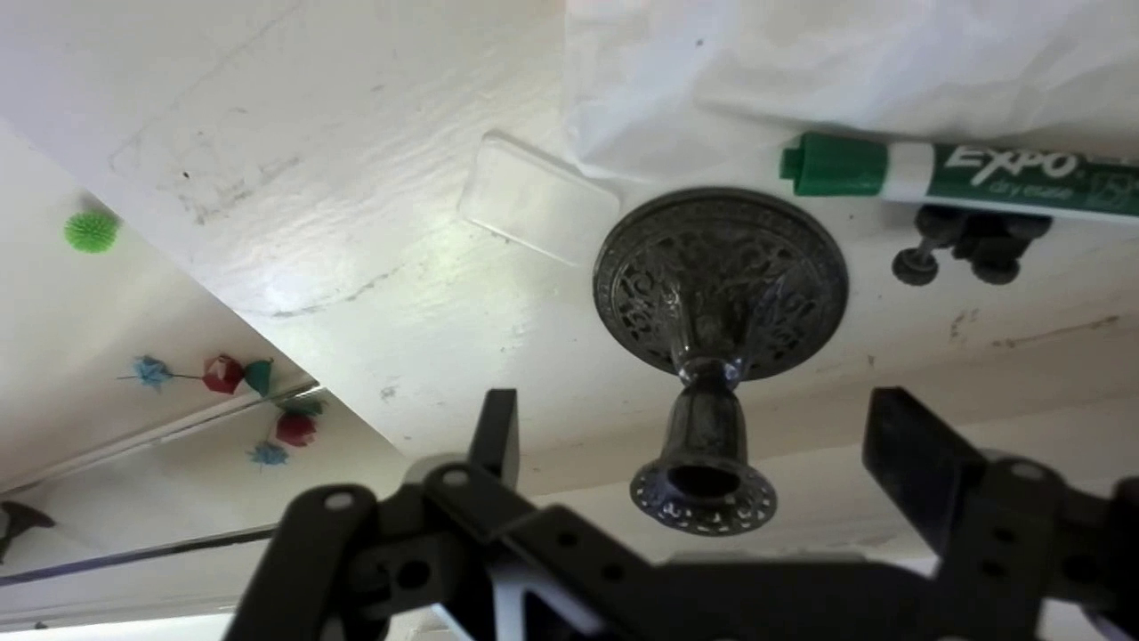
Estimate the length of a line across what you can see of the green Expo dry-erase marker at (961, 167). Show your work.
Real size: about 1.7 cm
Edge pixels: (958, 206), (963, 144)
Size in pixels = sqrt((963 - 958)^2 + (206 - 144)^2) = 62 px
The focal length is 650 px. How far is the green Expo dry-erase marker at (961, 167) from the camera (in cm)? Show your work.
Distance = focal length * real size / size in pixels = 650 * 1.7 / 62 = 17.8 cm
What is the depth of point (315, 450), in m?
0.881
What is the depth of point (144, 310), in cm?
73.7
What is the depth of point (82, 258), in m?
0.692
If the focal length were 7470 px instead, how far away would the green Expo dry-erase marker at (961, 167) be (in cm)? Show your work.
Distance = focal length * real size / size in pixels = 7470 * 1.7 / 62 = 204.8 cm
